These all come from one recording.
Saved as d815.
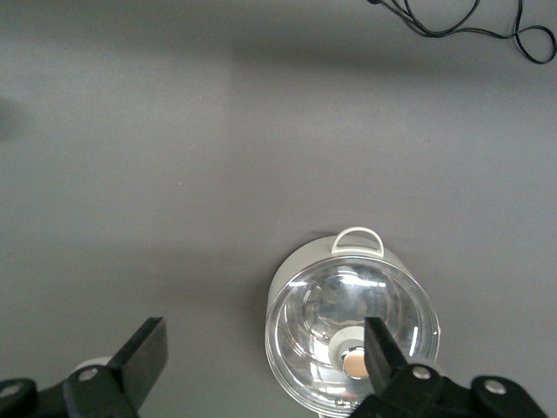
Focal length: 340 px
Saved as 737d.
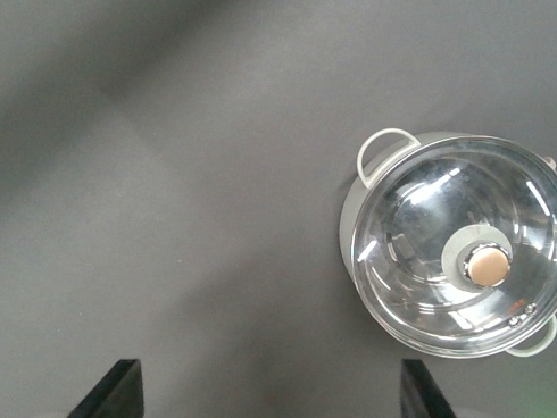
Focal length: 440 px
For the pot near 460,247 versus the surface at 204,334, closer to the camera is the pot near 460,247.
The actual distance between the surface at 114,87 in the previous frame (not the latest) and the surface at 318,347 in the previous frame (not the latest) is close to 0.542 m.
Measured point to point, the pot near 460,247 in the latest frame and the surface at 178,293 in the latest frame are 0.373 m apart.
